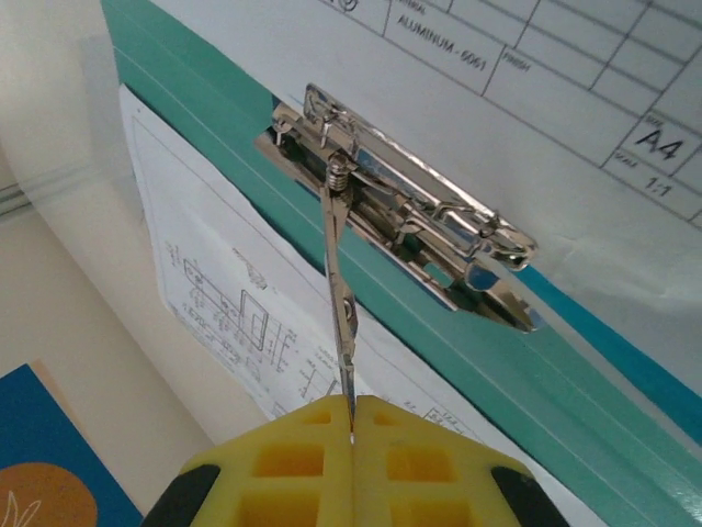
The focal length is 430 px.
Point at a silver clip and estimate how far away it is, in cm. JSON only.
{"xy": [434, 230], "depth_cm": 11.3}
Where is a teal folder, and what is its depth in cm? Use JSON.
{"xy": [534, 387], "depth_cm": 11.9}
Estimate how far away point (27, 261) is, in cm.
67.4
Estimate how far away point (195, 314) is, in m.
0.33
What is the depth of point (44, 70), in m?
0.28
